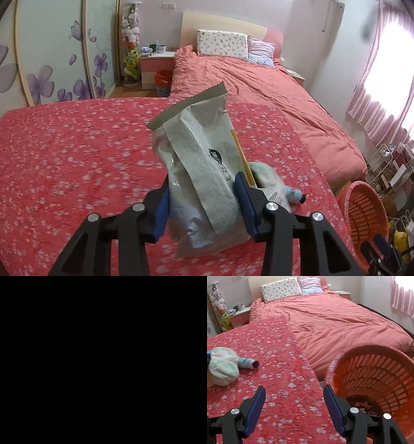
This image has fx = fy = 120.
am i right that the orange basket at column 392, row 379 is further from camera than the pink cover at column 334, row 323
1: Yes
2: No
2
am i right that the crumpled white wad at column 224, row 365 is further from camera than the blue tube at column 247, row 363
1: Yes
2: No
2
am i right that the spot at column 345, row 314 is further from camera than the spot at column 285, row 304
1: Yes
2: No
2
am i right that the spot at column 381, row 352 is further from camera than the spot at column 247, row 277
1: No
2: Yes
1
am i right that the spot at column 347, row 284 is further from camera than the spot at column 303, row 298
1: Yes
2: No
1
